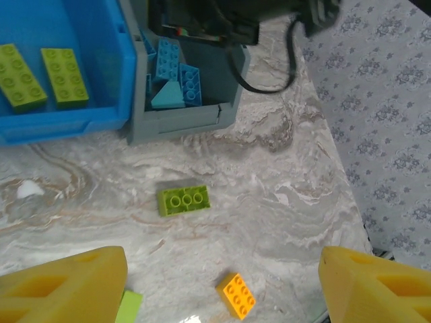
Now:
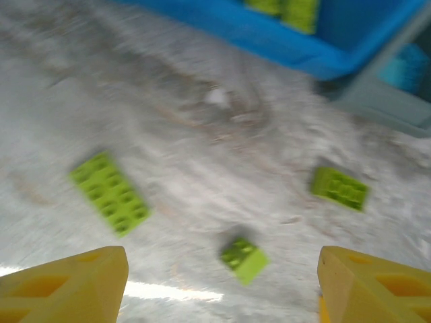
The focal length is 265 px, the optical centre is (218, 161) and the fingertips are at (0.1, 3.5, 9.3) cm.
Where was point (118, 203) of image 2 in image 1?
out of view
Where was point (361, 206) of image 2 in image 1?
[209, 201]
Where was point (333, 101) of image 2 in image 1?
[132, 141]
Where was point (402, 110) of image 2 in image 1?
[193, 120]
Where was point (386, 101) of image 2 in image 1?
[174, 122]
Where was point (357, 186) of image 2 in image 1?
[198, 189]
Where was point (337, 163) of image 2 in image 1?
[175, 180]
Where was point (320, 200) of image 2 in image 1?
[173, 217]
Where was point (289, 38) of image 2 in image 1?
[55, 120]
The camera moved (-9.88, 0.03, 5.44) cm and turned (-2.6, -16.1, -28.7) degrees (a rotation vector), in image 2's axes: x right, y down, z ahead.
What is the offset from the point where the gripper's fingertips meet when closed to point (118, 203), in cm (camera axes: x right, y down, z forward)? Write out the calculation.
Same point in image 1: out of view, so can't triangulate
Depth ≈ 20.6 cm
Right of the camera = (x − centre x) × depth / focal length = (118 − 218) × 20.6 / 265 = -7.8 cm
Down from the camera = (y − centre y) × depth / focal length = (203 − 161) × 20.6 / 265 = 3.3 cm
From the fingertips = (right, down, depth) − fingertips = (-7.8, 3.3, 20.6) − (0.1, 3.5, 9.3) = (-7.9, -0.2, 11.3) cm
Would the fingertips close on that exact spot? no
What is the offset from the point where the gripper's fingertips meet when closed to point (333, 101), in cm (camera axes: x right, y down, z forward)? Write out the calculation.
Same point in image 1: (132, 141)
Lens distortion: small
Without the rotation = (132, 141) rotated by (2.6, 16.1, 28.7) degrees = (228, 111)
Disparity in x = 228 − 333 = -105 px
Pixels from centre = 228 − 218 = 10 px
Depth = (focal length × move right − pixels from centre × move ahead) / disparity = (265 × (-9.88) − 10 × 5.44) / (-105) = (-2618.2 − 54.4) / (-105) = -2672.6 / (-105) = 25.5 cm
Right of the camera ≈ 11.1 cm
Down from the camera ≈ -5.9 cm
From the fingertips = (right, down, depth) − fingertips = (11.1, -5.9, 25.5) − (0.1, 3.5, 9.3) = (11.0, -9.4, 16.2) cm
Would the fingertips close on that exact spot? no
